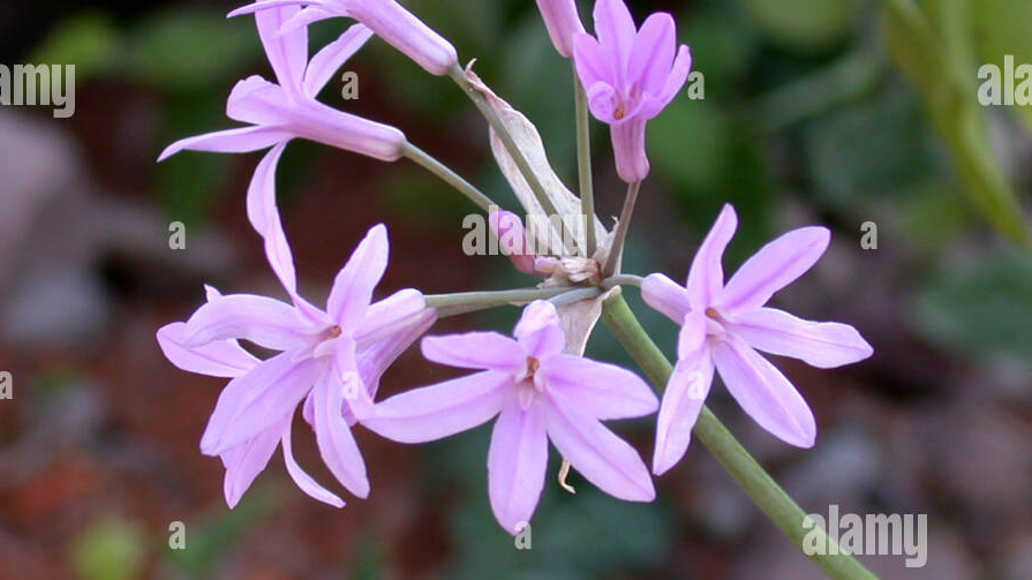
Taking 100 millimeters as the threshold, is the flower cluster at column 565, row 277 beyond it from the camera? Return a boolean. True
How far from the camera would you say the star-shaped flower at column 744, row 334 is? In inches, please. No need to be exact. 10 inches.
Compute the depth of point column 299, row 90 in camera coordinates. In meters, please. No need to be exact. 0.27 meters.
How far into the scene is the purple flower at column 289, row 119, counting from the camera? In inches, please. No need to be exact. 11 inches.
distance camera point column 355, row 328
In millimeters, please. 246 millimeters.
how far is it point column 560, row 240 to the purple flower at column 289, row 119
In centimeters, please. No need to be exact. 3 centimeters.
